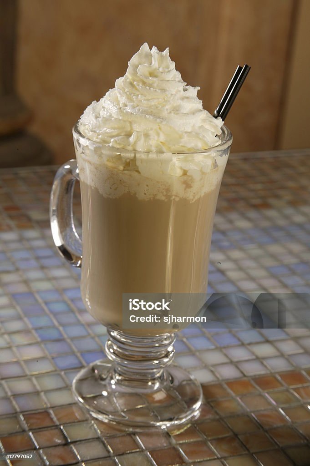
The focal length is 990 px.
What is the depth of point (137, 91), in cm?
48.9
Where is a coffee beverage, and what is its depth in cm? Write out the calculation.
Position in the image: (144, 232)
Opposite edges: (89, 312), (215, 150)
Size in pixels = √((215 − 89)² + (312 − 150)²) = 205 px
Real size ≈ 10.2 cm
Depth = focal length × real size ÷ size in pixels = 990 × 10.2 ÷ 205 = 49.3 cm
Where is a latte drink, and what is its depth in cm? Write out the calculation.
Position in the image: (146, 186)
Opposite edges: (120, 328), (165, 51)
Size in pixels = √((165 − 120)² + (328 − 51)²) = 281 px
Real size ≈ 13.8 cm
Depth = focal length × real size ÷ size in pixels = 990 × 13.8 ÷ 281 = 48.6 cm
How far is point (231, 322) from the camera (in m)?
0.599
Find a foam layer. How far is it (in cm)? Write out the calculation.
Position in the image: (150, 173)
Opposite edges: (78, 169), (221, 176)
Size in pixels = √((221 − 78)² + (176 − 169)²) = 143 px
Real size ≈ 6.8 cm
Depth = focal length × real size ÷ size in pixels = 990 × 6.8 ÷ 143 = 47.1 cm
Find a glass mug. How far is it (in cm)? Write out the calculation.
Position in the image: (138, 259)
Opposite edges: (136, 427), (138, 152)
Size in pixels = √((138 − 136)² + (427 − 152)²) = 275 px
Real size ≈ 13.9 cm
Depth = focal length × real size ÷ size in pixels = 990 × 13.9 ÷ 275 = 50.0 cm
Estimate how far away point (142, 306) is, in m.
0.494
